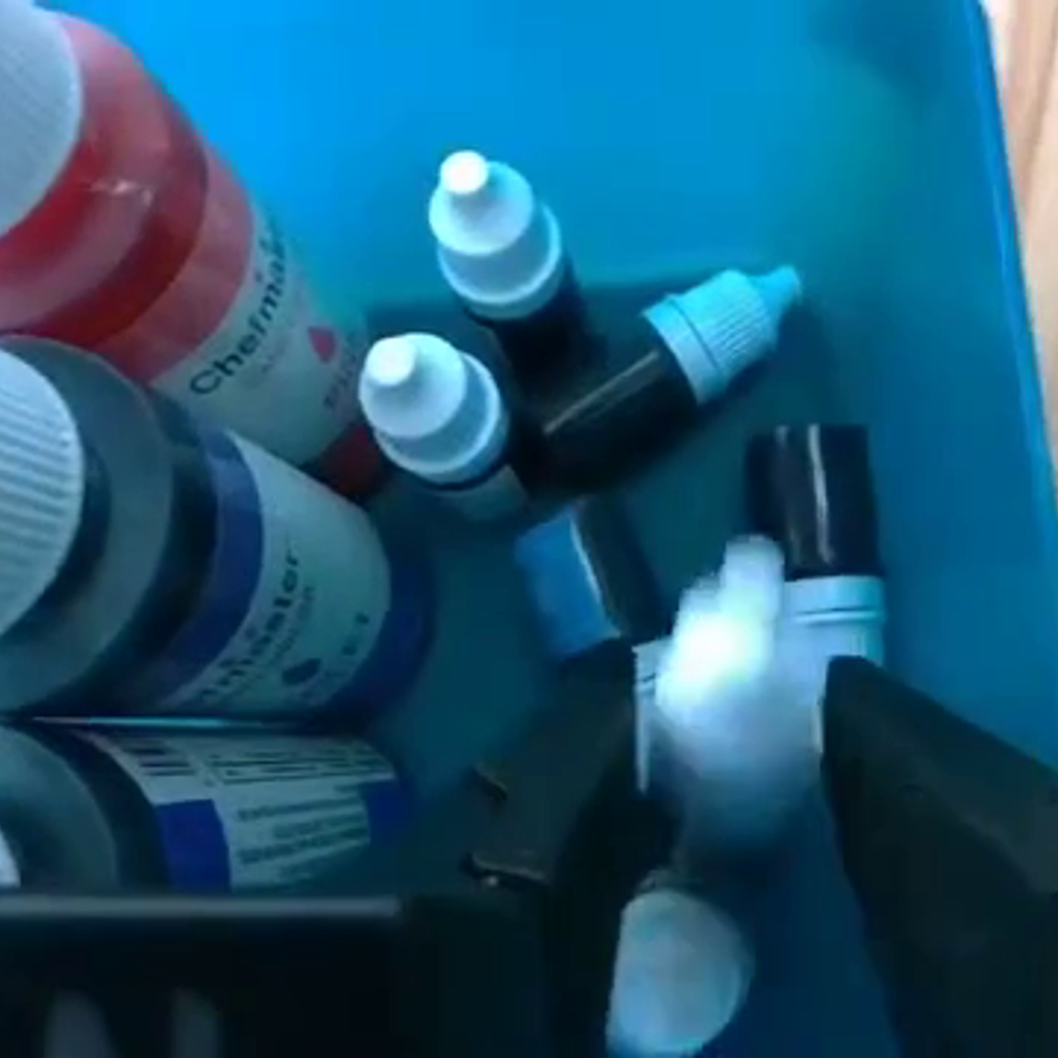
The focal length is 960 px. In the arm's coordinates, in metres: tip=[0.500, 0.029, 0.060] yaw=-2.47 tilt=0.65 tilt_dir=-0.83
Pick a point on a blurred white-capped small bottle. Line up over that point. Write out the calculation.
Blurred white-capped small bottle: at (727, 674)
Spot straight below the gripper: (750, 703)
Gap right in the picture ≈ -0.003 m
Gap up in the picture ≈ 0.003 m
Picture right, in the arm's axes = (cos(yaw), sin(yaw)) = (cos(-2.47), sin(-2.47)) = (-0.783, -0.622)
Picture up, in the arm's axes = (-sin(yaw), cos(yaw)) = (0.622, -0.783)
Move = gap right × picture right + gap up × picture up = -0.003 × (-0.783, -0.622) + 0.003 × (0.622, -0.783) = (0.004, 0.000) m
Target = tip + move = (0.500, 0.029) + (0.004, 0.000) = (0.504, 0.029) m
Length of the move = √(0.004² + 0.000²) = 0.004 m
Already lined up (within 0.02 m)? 0.004 < 0.02, so yes
